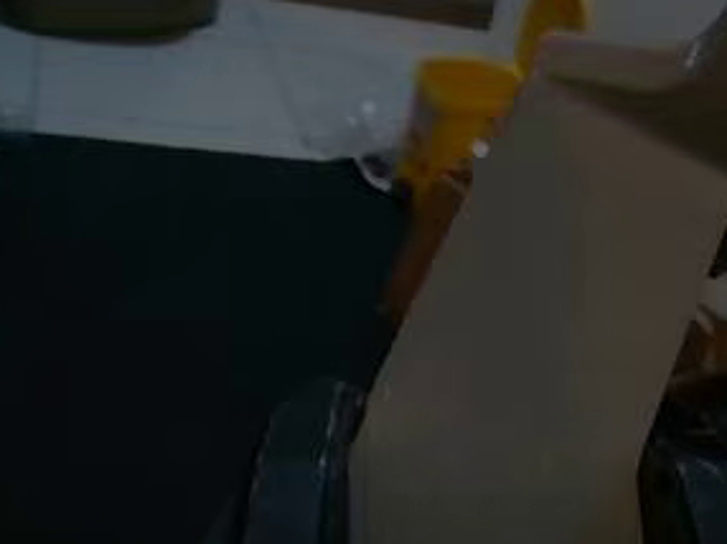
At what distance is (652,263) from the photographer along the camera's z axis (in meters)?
0.09

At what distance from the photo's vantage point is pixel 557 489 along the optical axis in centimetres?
8.5

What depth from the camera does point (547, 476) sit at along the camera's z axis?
3.38 inches

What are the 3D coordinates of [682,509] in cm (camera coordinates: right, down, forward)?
(2.5, 1.8, 7.9)

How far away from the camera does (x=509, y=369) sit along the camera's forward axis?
0.09m

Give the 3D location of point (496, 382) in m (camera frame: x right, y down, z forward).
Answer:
(0.012, 0.010, 0.091)

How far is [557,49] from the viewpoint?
10.3cm

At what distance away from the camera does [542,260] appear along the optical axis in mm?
95

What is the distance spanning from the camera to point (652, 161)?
0.314ft

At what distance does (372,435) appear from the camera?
3.55 inches

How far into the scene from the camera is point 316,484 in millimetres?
82

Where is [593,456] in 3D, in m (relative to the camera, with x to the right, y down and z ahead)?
(0.019, 0.015, 0.086)
